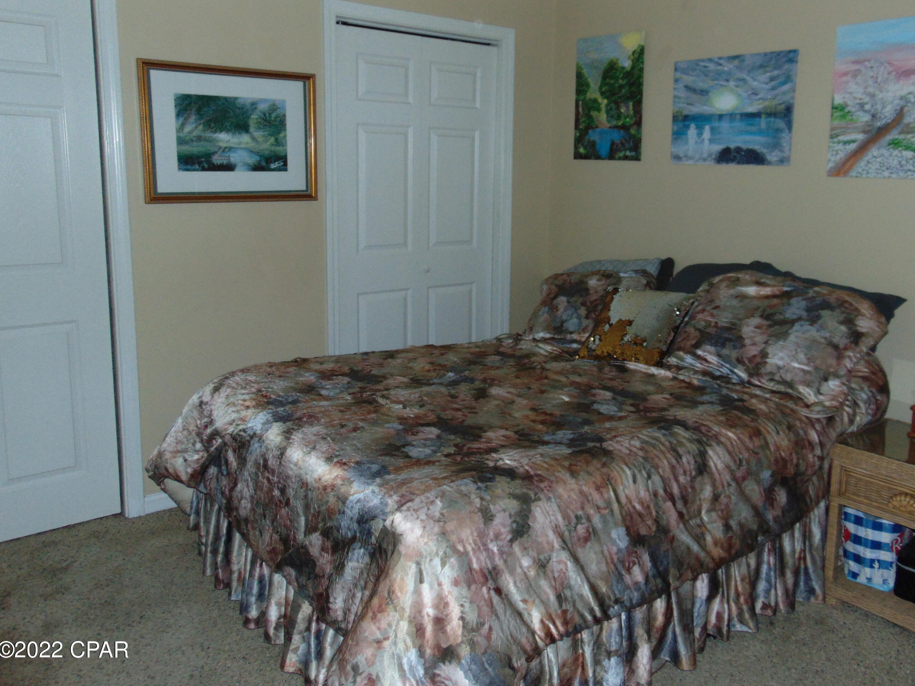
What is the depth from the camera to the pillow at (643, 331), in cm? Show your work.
Edge pixels: (578, 356), (694, 294)
Physical span across the view ≈ 56.4 cm
Span in the image = √((694 - 578)² + (356 - 294)²) = 132 px
Focal length ≈ 760 px
Distance from the camera = focal length · physical span / span in the image = 760 · 56.4 / 132 = 324.7 cm
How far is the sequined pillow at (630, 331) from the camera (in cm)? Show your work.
Edge pixels: (579, 356), (694, 295)
Physical span across the view ≈ 56.3 cm
Span in the image = √((694 - 579)² + (356 - 295)²) = 130 px
Distance from the camera = focal length · physical span / span in the image = 760 · 56.3 / 130 = 329.1 cm
